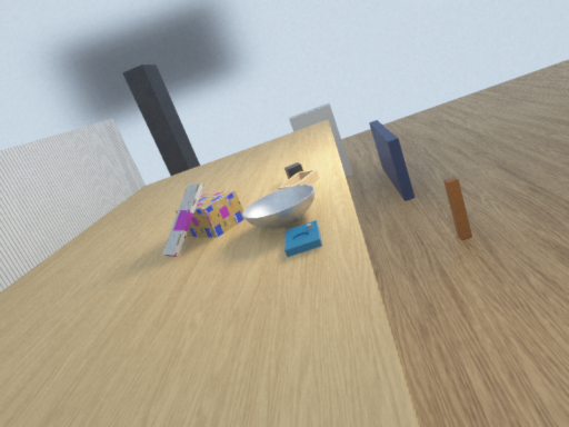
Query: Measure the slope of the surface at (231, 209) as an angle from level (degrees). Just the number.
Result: 90
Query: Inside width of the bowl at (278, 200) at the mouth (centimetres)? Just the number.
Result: 13.7
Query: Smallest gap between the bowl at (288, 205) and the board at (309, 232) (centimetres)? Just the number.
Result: 2.0
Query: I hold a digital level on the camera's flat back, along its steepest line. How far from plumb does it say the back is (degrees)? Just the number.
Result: 18
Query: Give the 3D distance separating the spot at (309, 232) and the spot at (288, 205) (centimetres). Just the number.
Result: 17.8
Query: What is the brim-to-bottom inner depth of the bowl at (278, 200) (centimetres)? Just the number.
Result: 4.0
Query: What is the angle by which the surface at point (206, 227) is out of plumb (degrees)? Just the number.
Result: 1
